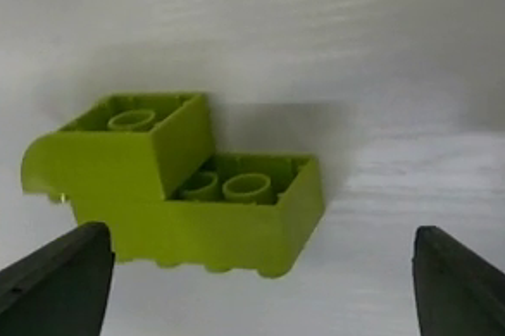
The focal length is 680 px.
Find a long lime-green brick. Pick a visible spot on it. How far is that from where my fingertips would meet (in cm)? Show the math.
Where the fingertips would meet: pixel (259, 240), depth ≈ 14.9 cm
Long lime-green brick: pixel (85, 162), depth ≈ 17.7 cm
Forward = object depth - fingertip depth = 17.7 - 14.9 = 2.8 cm
Right of the fingertips ≈ -4.7 cm
Down from the fingertips ≈ -1.7 cm
Distance = sqrt(forward^2 + right^2 + down^2) = sqrt(2.8^2 + (-4.7)^2 + (-1.7)^2) = 5.7 cm
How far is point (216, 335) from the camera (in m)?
0.234
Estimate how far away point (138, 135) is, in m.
0.170
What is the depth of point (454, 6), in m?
0.162
